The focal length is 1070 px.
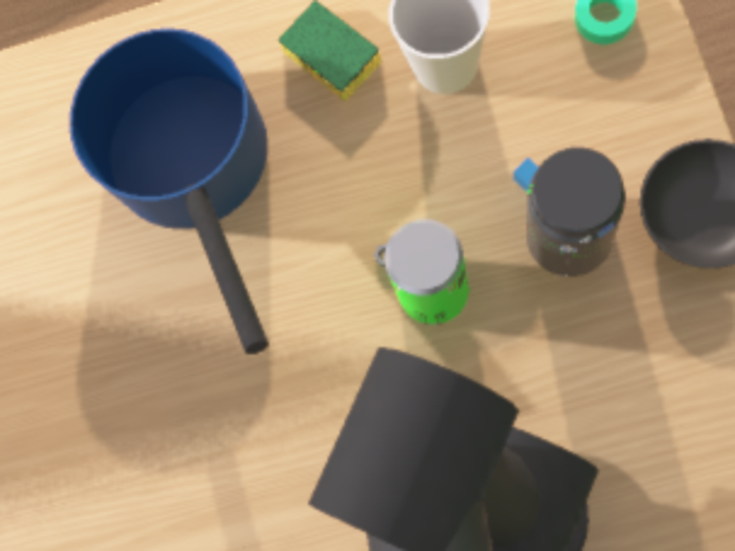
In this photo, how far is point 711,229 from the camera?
0.987m

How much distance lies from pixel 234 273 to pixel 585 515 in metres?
0.366

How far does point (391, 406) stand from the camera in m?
0.660

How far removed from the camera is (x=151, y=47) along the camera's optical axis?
3.408ft

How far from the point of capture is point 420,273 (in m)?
0.890

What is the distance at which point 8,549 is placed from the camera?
1.000 metres

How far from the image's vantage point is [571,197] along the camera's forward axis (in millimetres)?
880

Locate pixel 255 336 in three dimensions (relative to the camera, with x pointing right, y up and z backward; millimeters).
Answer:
(-93, -51, -893)

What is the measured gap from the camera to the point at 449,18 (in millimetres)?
1045

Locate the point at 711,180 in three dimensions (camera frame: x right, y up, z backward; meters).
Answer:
(0.321, 0.088, -0.999)

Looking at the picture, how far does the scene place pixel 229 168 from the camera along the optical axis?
0.983 meters

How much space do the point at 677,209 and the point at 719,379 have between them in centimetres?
16.2

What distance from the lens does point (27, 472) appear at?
3.338 ft

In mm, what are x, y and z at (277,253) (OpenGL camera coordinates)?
(-87, 21, -1042)

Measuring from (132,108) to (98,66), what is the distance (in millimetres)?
85
